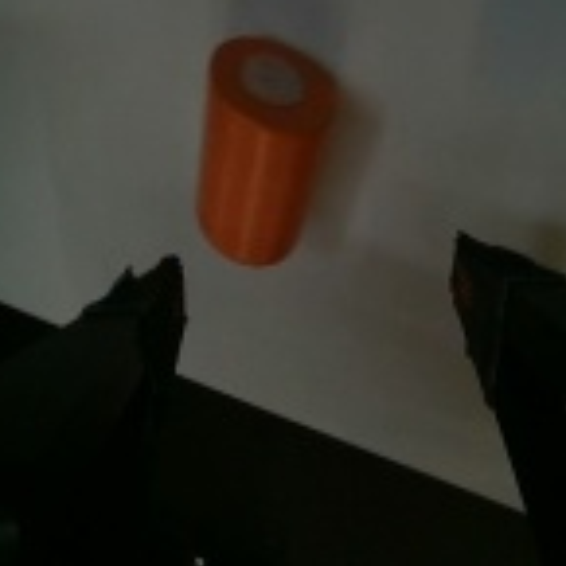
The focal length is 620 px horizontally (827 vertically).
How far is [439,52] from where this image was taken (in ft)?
0.551

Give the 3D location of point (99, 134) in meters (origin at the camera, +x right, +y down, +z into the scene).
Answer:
(-0.071, -0.043, 0.233)

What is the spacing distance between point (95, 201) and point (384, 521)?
15.4 centimetres

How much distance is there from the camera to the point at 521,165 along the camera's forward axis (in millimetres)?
172

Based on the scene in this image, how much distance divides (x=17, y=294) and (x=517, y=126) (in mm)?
236

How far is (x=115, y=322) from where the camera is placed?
110 mm

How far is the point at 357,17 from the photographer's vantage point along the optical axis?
0.173 m

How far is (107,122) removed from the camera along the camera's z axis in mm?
229

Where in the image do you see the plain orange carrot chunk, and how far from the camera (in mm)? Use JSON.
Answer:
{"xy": [259, 146], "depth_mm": 167}

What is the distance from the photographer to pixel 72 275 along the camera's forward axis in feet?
0.900

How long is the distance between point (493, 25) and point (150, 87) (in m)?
0.117

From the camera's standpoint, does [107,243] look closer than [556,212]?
No

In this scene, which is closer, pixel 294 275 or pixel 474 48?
pixel 474 48

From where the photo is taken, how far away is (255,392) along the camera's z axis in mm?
258

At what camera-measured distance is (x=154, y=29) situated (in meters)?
0.203

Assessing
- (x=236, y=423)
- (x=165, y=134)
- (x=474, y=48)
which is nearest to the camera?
(x=474, y=48)

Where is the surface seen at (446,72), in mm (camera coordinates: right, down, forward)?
(46, -45, 170)

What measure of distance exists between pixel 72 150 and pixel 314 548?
16.8 centimetres
